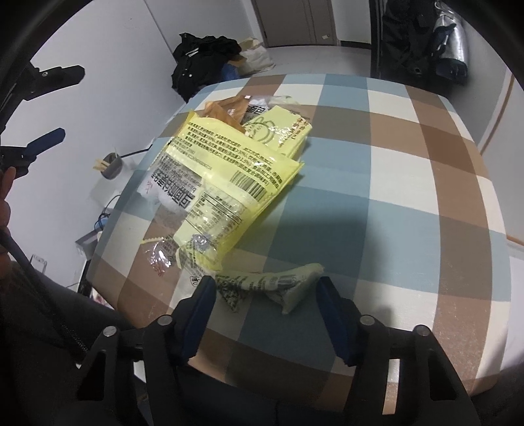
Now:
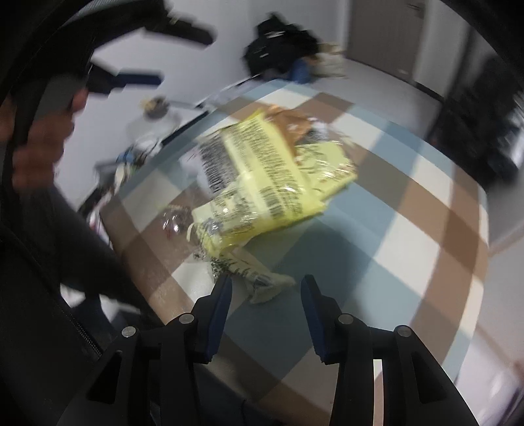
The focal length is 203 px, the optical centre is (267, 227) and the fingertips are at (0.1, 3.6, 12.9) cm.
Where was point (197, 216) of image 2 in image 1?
[180, 239]
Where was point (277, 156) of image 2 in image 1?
[229, 141]
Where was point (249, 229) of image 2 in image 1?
[238, 224]
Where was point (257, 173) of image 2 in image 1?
[218, 166]
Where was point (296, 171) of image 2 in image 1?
[255, 145]
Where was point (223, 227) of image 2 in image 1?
[211, 236]
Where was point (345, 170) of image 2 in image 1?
[298, 125]
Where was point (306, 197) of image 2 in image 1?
[278, 164]
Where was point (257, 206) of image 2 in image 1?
[234, 197]
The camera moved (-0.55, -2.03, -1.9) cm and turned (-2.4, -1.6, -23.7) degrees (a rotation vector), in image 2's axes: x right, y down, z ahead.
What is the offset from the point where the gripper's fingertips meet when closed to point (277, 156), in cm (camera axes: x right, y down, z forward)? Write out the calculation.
In image 1: (229, 141)
Lens distortion: too large to triangulate
Depth by eye ≈ 16.2 cm
Right of the camera ≈ 0.9 cm
Down from the camera ≈ -6.0 cm
From the fingertips = (right, down, depth) − fingertips = (0.9, -6.0, 16.2) − (0.1, 3.6, 12.9) = (0.8, -9.6, 3.3) cm
Between the fingers? no
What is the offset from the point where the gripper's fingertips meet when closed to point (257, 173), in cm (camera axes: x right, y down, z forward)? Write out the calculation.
In image 1: (218, 166)
Lens distortion: too large to triangulate
Depth by eye ≈ 15.9 cm
Right of the camera = (x − centre x) × depth / focal length = (257 − 267) × 15.9 / 203 = -0.8 cm
Down from the camera = (y − centre y) × depth / focal length = (173 − 227) × 15.9 / 203 = -4.2 cm
From the fingertips = (right, down, depth) − fingertips = (-0.8, -4.2, 15.9) − (0.1, 3.6, 12.9) = (-0.9, -7.8, 3.0) cm
Between the fingers? no
